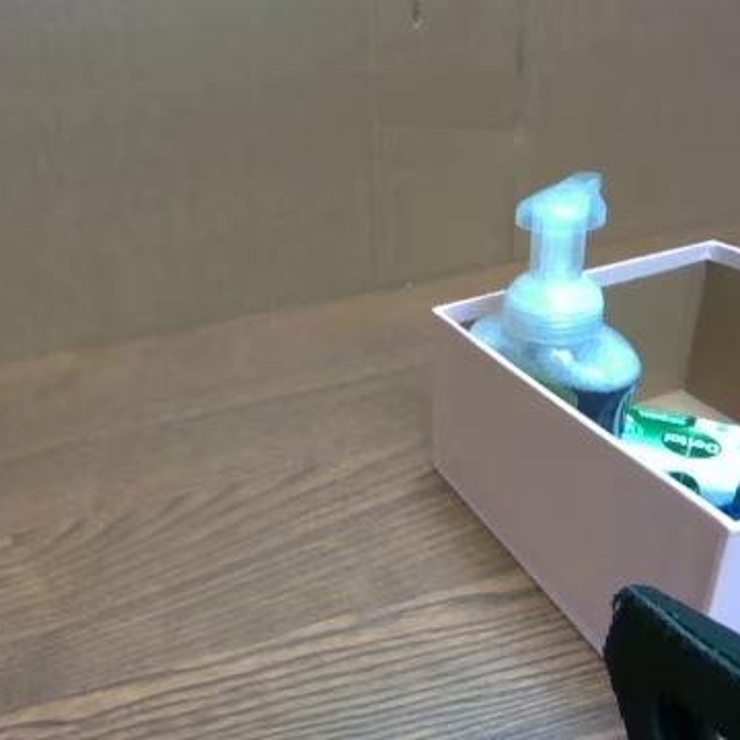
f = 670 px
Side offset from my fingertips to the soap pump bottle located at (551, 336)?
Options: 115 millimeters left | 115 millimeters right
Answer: 115 millimeters right
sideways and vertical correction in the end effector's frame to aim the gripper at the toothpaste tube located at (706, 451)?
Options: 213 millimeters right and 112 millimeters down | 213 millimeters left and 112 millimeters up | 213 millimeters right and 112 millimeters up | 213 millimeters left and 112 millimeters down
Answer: 213 millimeters right and 112 millimeters down
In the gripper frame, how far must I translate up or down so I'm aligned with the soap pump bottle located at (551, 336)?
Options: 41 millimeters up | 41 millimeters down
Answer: 41 millimeters down
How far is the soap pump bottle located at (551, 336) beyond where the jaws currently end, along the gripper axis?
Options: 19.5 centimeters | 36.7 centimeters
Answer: 19.5 centimeters
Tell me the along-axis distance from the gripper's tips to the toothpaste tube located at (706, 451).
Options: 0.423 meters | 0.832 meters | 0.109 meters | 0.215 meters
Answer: 0.215 meters
